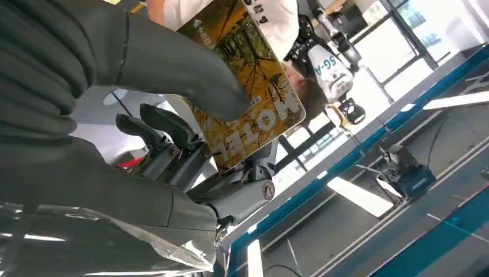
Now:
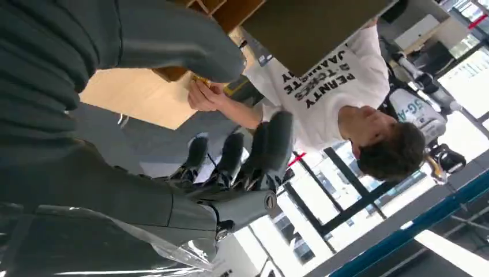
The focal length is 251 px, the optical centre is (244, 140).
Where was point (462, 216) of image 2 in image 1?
[363, 164]
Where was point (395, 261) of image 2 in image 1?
[312, 206]
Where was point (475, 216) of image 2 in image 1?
[372, 163]
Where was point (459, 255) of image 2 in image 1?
[358, 195]
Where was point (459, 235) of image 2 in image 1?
[360, 179]
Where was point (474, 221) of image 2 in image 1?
[371, 167]
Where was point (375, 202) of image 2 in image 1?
[299, 157]
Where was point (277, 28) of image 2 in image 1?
out of view
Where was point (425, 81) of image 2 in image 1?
[339, 39]
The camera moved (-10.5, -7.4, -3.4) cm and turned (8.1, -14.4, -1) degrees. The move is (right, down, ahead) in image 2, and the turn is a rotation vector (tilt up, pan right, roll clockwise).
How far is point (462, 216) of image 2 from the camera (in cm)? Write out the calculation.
Match in image 1: (363, 164)
Lens distortion: small
Corrected for the turn = (363, 164) rotated by (-8.1, 14.4, 1) degrees = (457, 212)
Disparity in x = 457 - 462 = -5 px, too small to triangulate
Depth by eye ~ 311.0 cm
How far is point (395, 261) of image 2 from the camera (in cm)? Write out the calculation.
Match in image 1: (312, 206)
Lens distortion: small
Corrected for the turn = (312, 206) rotated by (-8.1, 14.4, 1) degrees = (391, 258)
Disparity in x = 391 - 395 = -4 px, too small to triangulate
Depth by eye ~ 325.3 cm
